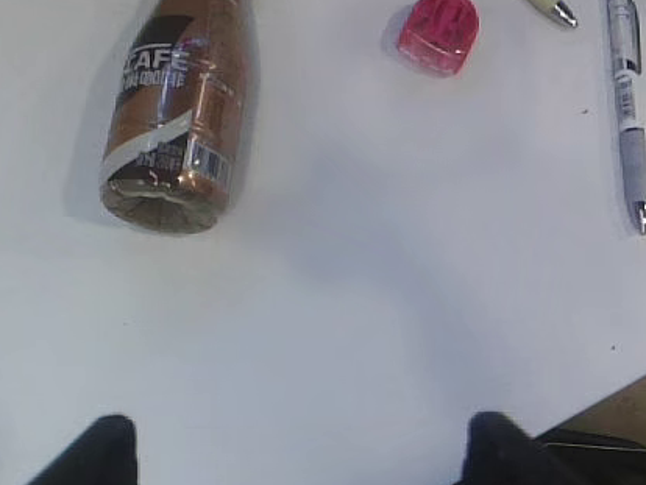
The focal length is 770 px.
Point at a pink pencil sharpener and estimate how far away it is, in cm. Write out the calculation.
Position in the image: (439, 33)
Opposite edges: (410, 15), (472, 46)
Apparent size = √((472 - 410)² + (46 - 15)²) = 69 px
Physical size ≈ 3.5 cm
Depth = focal length × physical size / apparent size = 770 × 3.5 / 69 = 39.1 cm
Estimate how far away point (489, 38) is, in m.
0.41
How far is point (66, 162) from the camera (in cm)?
38.0
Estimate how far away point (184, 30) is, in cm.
34.4
